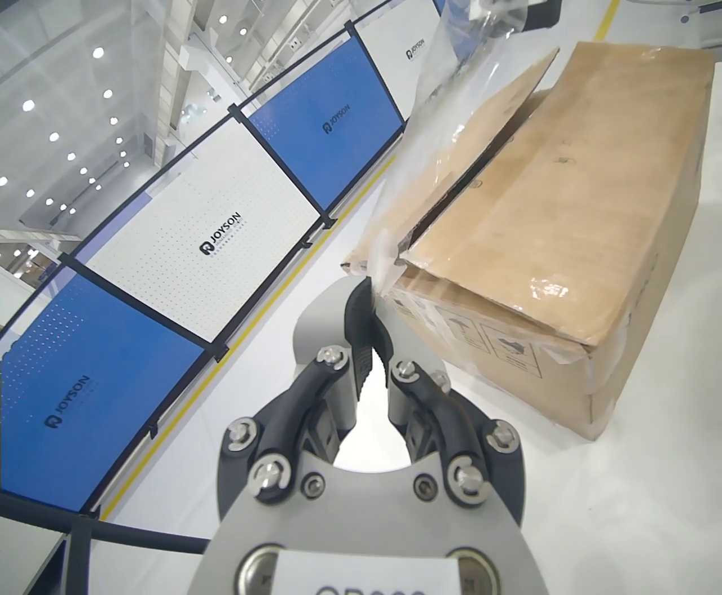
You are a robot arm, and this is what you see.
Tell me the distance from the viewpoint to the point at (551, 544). 18.9 centimeters
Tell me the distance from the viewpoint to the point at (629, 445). 19.7 centimeters
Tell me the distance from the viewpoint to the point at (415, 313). 25.4 centimeters
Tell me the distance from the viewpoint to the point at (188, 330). 192.6 centimeters
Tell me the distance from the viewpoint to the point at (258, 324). 205.0 centimeters
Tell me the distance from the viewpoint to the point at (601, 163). 16.5 centimeters
